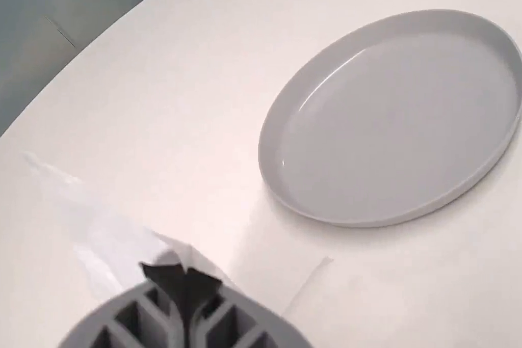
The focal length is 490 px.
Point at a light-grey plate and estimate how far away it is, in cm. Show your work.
Location: (402, 111)
Endpoints: (273, 193), (516, 47)
Span in the image = sqrt((516 - 273)^2 + (193 - 47)^2) = 283 px
Real span ≈ 18.1 cm
Depth = focal length * real span / span in the image = 490 * 18.1 / 283 = 31.3 cm
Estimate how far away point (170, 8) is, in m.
0.749
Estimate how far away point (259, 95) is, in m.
0.455
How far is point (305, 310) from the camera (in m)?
0.286
